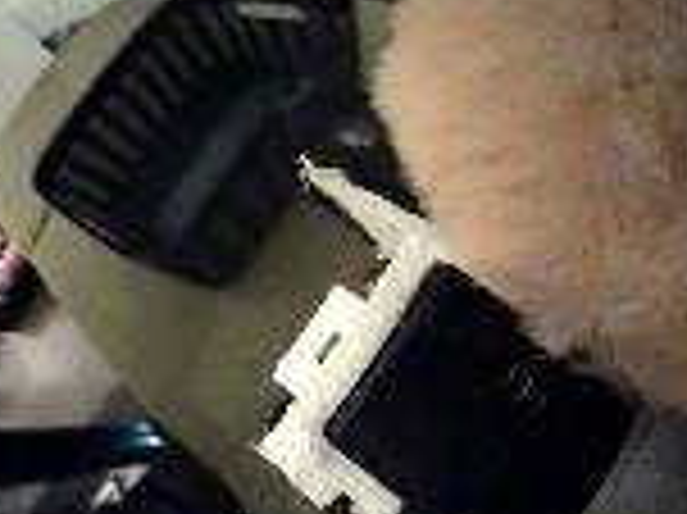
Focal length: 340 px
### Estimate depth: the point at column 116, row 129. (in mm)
The point at column 116, row 129 sits about 425mm away.

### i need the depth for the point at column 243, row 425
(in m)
Approximately 0.336m.

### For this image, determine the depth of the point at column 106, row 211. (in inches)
Roughly 17.6in.

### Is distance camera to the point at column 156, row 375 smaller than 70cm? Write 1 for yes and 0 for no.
1

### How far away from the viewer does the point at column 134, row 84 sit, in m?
Depth: 0.431m.

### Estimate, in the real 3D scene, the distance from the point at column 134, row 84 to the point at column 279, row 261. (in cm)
Around 34.8cm, point to point.

